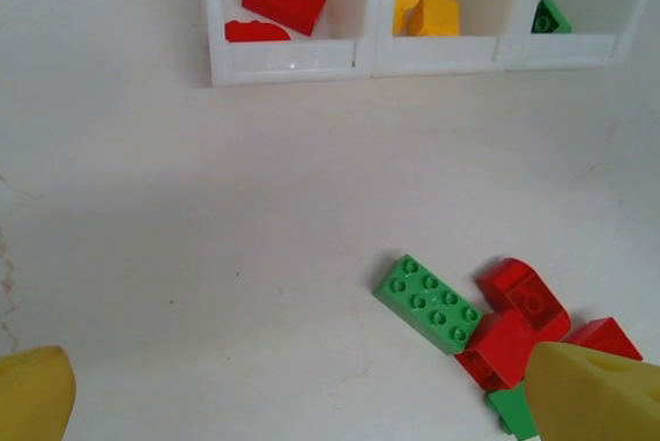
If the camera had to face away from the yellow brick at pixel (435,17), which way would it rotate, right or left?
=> left
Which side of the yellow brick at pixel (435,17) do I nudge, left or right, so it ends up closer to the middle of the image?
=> right
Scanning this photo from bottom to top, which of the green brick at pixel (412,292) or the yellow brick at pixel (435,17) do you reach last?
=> the yellow brick
